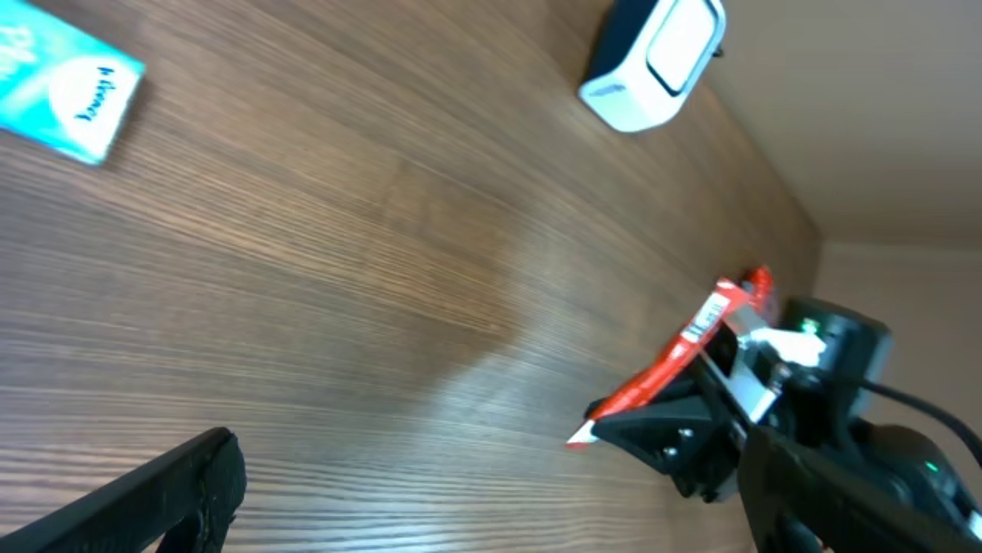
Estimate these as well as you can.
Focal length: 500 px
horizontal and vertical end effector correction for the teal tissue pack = 18 cm to the left; 6 cm up.
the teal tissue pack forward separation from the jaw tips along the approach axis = 16 cm.
